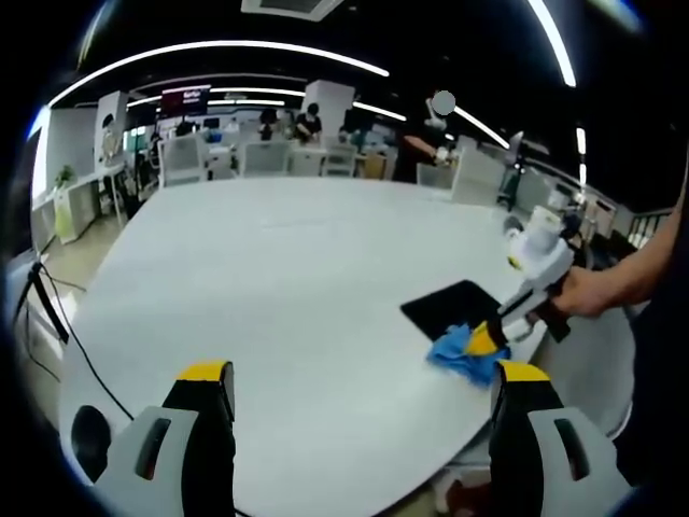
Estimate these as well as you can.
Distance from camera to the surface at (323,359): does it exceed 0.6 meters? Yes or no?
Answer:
No
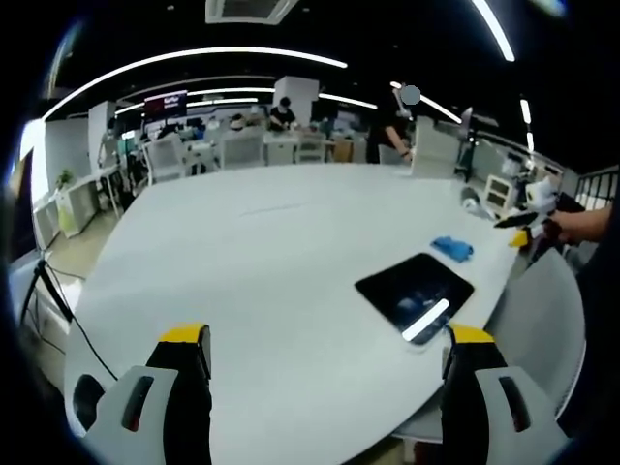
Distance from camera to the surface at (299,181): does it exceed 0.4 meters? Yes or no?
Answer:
Yes
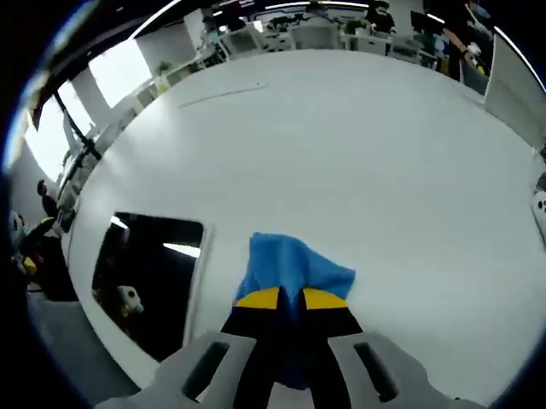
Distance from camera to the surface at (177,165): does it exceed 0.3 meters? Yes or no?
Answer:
No
